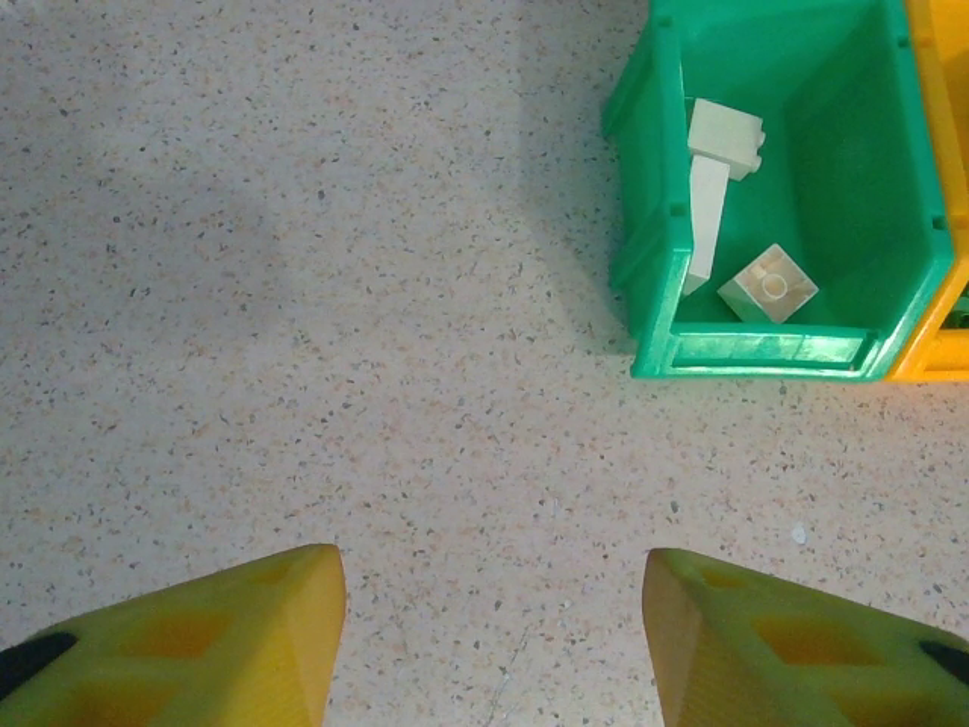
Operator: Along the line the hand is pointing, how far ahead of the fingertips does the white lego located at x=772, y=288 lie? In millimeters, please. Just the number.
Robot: 211
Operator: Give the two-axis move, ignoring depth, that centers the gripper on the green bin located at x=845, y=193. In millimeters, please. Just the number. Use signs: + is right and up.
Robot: [174, 16]
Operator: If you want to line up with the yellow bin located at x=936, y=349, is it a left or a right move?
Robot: right
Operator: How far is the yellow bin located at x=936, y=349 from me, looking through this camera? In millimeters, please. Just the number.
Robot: 267
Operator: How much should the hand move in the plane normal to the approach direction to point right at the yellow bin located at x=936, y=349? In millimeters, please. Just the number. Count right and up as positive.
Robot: [203, -43]
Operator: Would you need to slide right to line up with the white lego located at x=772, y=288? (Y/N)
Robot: Y
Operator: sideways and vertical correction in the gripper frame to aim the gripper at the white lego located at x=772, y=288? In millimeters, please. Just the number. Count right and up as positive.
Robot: [138, -26]
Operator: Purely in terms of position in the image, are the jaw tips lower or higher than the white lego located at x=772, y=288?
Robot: lower
